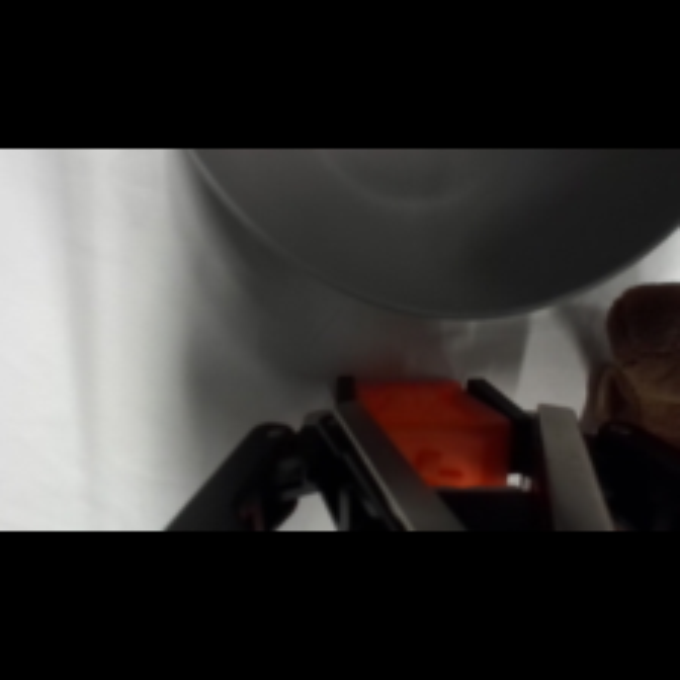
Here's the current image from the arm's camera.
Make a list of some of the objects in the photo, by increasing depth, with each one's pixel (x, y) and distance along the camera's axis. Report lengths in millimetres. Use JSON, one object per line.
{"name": "brown plush toy", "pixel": [642, 387], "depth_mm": 136}
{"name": "gray metal bowl", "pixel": [423, 232], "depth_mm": 147}

